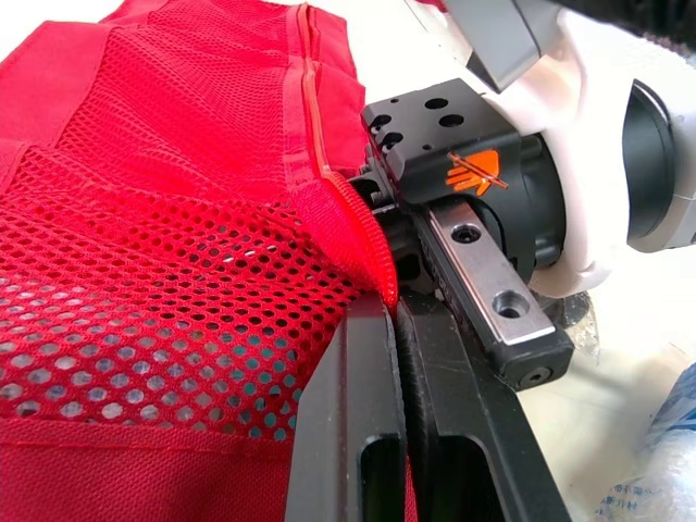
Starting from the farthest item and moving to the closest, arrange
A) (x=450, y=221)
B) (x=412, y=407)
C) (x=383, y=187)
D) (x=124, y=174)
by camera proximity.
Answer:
(x=124, y=174) → (x=383, y=187) → (x=450, y=221) → (x=412, y=407)

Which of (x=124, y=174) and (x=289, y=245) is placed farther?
(x=124, y=174)

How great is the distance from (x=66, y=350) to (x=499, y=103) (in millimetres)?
111

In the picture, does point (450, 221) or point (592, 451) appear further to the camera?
point (592, 451)

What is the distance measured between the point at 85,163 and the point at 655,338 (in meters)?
0.23

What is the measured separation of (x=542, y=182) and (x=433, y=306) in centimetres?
3.9

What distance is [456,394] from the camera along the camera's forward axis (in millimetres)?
62

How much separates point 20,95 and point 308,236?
0.16 metres

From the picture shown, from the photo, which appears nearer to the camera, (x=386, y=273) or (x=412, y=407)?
(x=412, y=407)

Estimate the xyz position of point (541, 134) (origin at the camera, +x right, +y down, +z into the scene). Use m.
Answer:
(0.042, -0.028, 0.092)

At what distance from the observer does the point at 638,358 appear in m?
0.17

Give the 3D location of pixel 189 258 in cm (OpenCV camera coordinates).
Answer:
(-4.3, -0.1, 11.6)

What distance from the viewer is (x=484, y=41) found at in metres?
0.07

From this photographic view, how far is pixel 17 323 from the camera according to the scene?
0.09 metres

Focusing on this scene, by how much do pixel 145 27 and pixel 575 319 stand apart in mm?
257

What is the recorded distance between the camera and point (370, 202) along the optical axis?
11.4 centimetres

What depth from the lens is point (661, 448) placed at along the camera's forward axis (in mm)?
126

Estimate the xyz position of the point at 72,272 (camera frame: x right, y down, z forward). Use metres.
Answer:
(-0.068, 0.003, 0.106)

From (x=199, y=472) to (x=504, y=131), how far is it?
0.09 metres

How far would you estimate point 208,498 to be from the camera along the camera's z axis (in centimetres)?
8.5

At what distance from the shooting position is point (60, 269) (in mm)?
107

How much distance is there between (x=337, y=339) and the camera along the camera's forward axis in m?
0.07

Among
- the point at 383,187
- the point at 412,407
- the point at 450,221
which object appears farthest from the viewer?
the point at 383,187
